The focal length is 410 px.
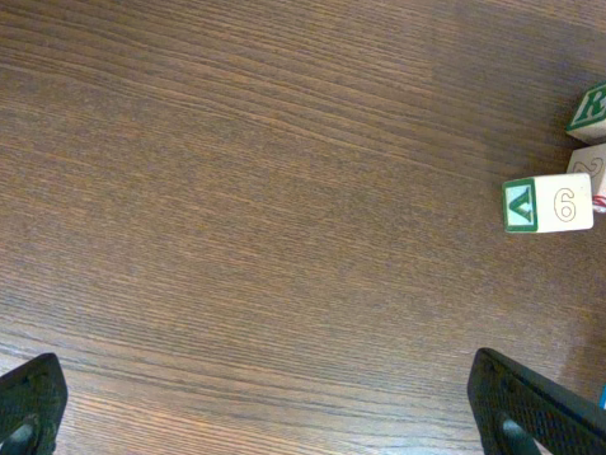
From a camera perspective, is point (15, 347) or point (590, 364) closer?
point (15, 347)

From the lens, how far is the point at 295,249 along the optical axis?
0.244 metres

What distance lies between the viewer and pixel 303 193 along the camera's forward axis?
245mm

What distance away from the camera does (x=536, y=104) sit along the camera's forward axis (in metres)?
0.261

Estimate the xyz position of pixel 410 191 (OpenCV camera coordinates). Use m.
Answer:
(0.064, -0.022, 0.252)

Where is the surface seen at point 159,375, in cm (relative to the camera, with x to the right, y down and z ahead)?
(-8.4, 8.7, 23.5)

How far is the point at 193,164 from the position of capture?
0.239m

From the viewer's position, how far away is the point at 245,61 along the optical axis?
24.3cm

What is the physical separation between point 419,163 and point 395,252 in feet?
0.181

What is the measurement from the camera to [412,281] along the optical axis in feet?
0.825

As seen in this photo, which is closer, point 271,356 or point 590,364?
point 271,356

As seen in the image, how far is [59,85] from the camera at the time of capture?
0.758ft

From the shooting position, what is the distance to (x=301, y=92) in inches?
9.69

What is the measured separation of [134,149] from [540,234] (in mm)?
249

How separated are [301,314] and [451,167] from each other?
126 millimetres

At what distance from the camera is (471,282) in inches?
10.06

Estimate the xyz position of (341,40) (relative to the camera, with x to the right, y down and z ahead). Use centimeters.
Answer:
(2.2, -11.2, 24.9)

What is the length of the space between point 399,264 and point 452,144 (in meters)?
0.080

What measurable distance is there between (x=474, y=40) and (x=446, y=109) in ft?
0.153

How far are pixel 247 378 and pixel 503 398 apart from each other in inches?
7.08

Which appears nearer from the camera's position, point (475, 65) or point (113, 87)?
point (113, 87)
